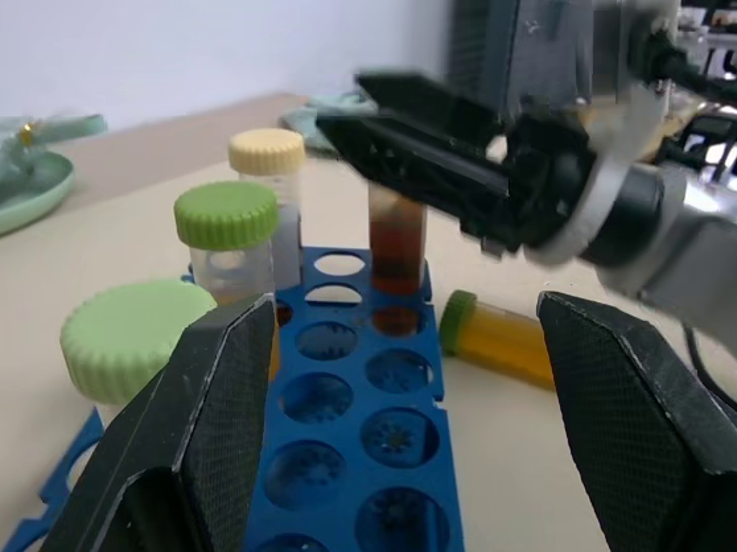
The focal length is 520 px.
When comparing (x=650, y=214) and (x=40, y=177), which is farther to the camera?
(x=40, y=177)

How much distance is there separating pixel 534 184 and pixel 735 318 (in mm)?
99

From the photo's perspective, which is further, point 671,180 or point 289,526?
point 671,180

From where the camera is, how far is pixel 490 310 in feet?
0.949

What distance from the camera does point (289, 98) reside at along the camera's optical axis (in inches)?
31.23

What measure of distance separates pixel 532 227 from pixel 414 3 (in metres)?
0.929

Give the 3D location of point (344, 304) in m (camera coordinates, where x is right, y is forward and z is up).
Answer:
(-0.012, 0.254, -0.014)

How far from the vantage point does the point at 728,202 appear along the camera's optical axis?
202 millimetres

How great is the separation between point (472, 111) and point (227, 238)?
0.137m

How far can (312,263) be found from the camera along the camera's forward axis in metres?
0.282

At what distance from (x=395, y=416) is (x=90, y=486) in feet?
0.469

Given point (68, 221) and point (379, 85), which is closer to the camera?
point (379, 85)

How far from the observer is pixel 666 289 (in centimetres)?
21.6

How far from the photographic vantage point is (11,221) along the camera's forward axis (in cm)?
38.8

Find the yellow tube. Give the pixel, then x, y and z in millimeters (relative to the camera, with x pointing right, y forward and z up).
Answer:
(505, 345), at (71, 272, -36)

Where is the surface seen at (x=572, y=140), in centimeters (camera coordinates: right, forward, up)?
(7.8, 19.9, 5.2)

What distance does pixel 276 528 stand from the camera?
14.9 cm

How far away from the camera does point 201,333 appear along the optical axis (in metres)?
0.078
